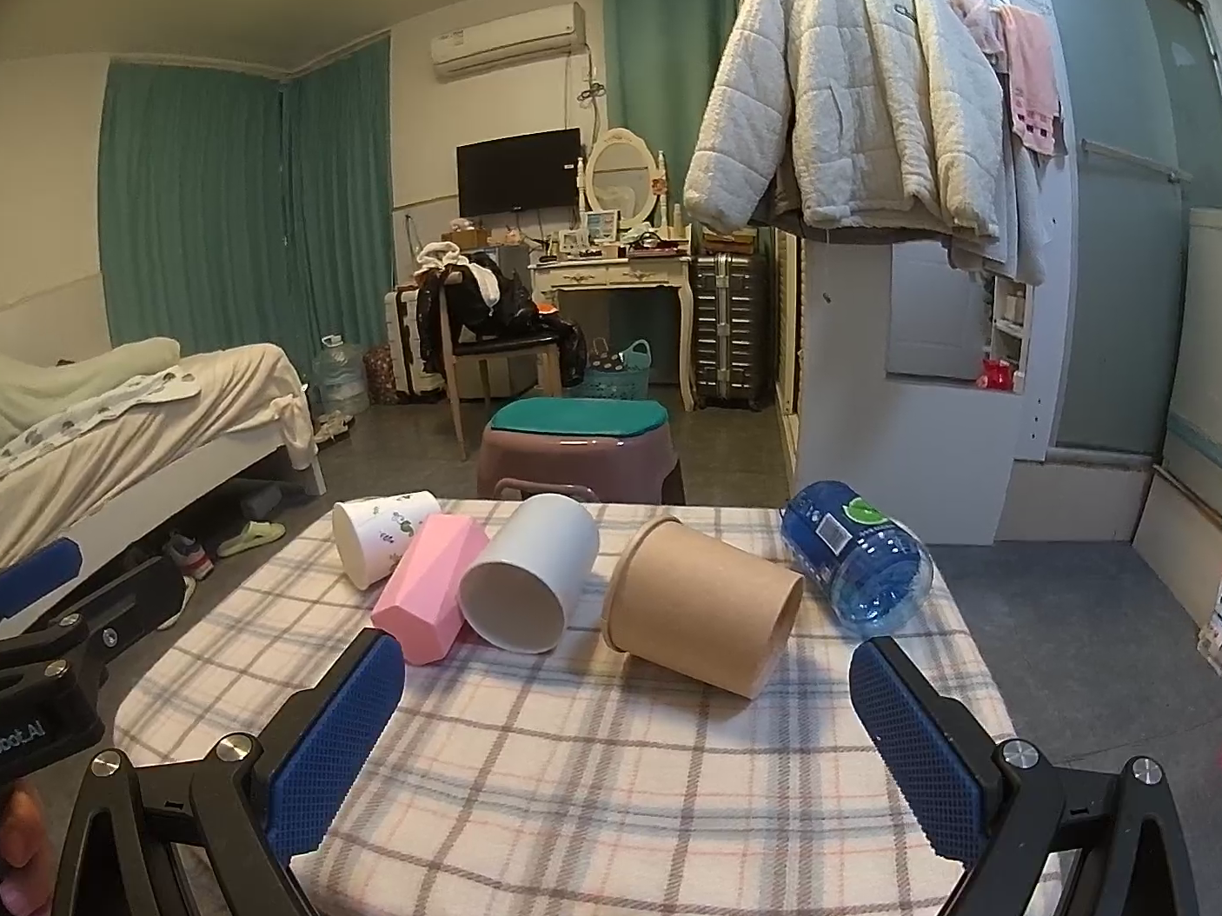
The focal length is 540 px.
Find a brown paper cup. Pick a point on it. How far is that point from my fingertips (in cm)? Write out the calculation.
Where the fingertips would meet: pixel (634, 627), depth ≈ 12.9 cm
Brown paper cup: pixel (695, 604), depth ≈ 26.2 cm
Ahead = object depth - fingertip depth = 26.2 - 12.9 = 13.3 cm
Right of the fingertips ≈ 3.2 cm
Down from the fingertips ≈ 2.6 cm
Total distance = √(ahead² + right² + down²) = √(13.3² + 3.2² + 2.6²) = 13.9 cm
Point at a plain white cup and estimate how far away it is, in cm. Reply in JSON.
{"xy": [521, 588], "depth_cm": 30.5}
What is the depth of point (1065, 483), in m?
1.158
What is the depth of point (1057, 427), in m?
1.133
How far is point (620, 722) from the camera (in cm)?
27.0
